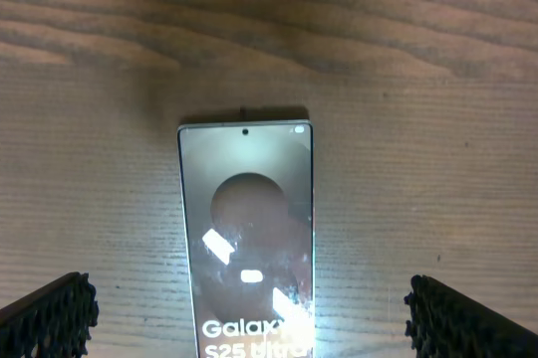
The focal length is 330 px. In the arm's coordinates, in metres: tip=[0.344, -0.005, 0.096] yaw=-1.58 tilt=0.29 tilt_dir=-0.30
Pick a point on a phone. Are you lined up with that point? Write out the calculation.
Phone: pixel (246, 159)
Spot straight below the gripper: (242, 206)
Error right in the picture ~ 0.002 m
Error up in the picture ~ 0.028 m
Picture right, in the arm's axes = (cos(yaw), sin(yaw)) = (cos(-1.58), sin(-1.58)) = (-0.009, -1.000)
Picture up, in the arm's axes = (-sin(yaw), cos(yaw)) = (1.000, -0.009)
Move = error right * picture right + error up * picture up = 0.002 * (-0.009, -1.000) + 0.028 * (1.000, -0.009) = (0.028, -0.002) m
Goal = tip + move = (0.344, -0.005) + (0.028, -0.002) = (0.372, -0.007) m
Length of the move = sqrt(0.028**2 + (-0.002)**2) = 0.028 m
Lined up (within 0.02 m)? 0.028 >= 0.02, so no
